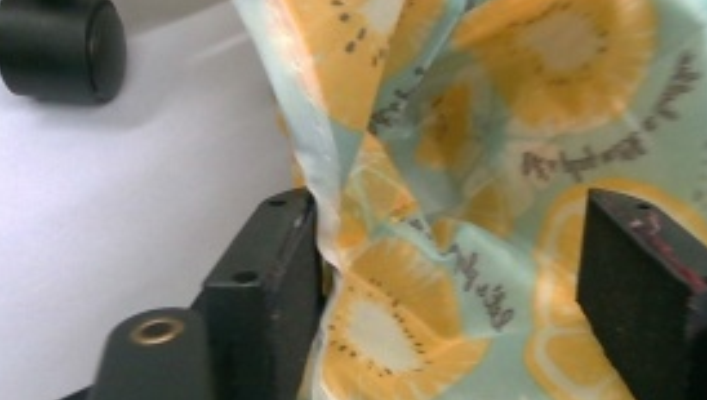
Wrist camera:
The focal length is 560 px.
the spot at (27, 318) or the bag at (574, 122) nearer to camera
bag at (574, 122)

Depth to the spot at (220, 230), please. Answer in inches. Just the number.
7.6

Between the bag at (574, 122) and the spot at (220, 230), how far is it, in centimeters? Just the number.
11.8

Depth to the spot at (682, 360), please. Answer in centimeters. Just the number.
7.0

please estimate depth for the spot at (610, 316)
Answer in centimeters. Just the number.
8.8

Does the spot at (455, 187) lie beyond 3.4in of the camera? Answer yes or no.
yes

